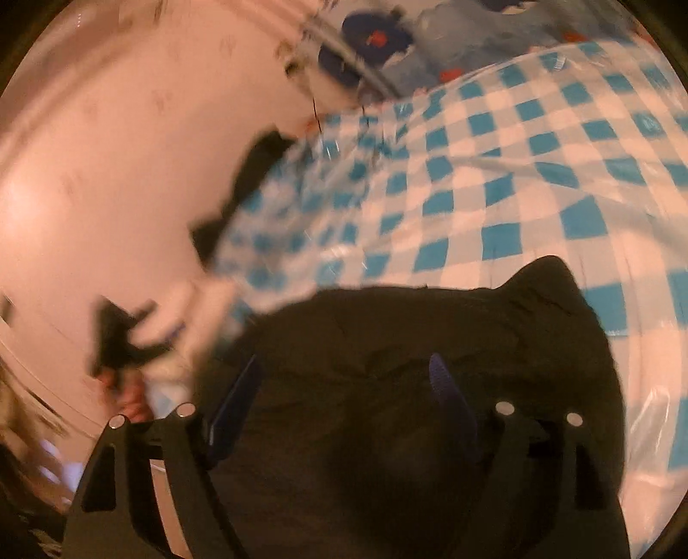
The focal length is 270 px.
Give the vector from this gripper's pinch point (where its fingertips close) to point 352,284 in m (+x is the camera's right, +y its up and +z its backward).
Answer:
(0.014, 0.043, -0.332)

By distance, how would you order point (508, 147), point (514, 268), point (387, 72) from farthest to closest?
point (387, 72) → point (508, 147) → point (514, 268)

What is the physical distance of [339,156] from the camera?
2.253ft

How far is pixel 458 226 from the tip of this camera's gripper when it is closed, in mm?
308

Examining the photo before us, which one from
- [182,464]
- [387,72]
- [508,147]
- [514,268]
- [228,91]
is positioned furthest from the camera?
[228,91]

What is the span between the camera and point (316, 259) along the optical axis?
584 mm

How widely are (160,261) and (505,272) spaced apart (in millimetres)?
989

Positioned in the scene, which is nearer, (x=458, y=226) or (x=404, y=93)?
(x=458, y=226)

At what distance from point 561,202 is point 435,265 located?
195 millimetres

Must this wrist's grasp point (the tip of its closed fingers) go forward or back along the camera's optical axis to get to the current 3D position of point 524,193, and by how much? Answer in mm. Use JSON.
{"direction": "forward", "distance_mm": 147}

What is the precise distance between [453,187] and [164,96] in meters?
1.273

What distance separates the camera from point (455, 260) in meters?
0.325

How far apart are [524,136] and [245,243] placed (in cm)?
71.2

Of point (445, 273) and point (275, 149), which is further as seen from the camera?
point (275, 149)

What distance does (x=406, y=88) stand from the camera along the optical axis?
2.354ft

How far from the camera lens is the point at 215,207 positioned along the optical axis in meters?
0.917

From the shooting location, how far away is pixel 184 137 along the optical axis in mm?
830

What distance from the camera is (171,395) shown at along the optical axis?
0.522 meters

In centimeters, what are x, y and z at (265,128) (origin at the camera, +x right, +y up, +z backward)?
(-37.7, 77.2, -106.7)

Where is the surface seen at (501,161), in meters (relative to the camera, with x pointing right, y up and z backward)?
(0.250, 0.202, -0.331)

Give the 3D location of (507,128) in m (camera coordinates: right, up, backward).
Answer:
(0.299, 0.293, -0.349)

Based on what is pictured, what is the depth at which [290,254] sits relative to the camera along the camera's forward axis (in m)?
0.681

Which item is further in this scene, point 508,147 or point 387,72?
point 387,72

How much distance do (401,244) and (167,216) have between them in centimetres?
85.9

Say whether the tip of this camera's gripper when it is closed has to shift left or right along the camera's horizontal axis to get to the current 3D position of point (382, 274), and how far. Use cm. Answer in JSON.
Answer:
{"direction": "right", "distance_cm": 6.0}

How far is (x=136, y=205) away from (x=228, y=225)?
426 mm

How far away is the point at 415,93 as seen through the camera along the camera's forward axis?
2.103 ft
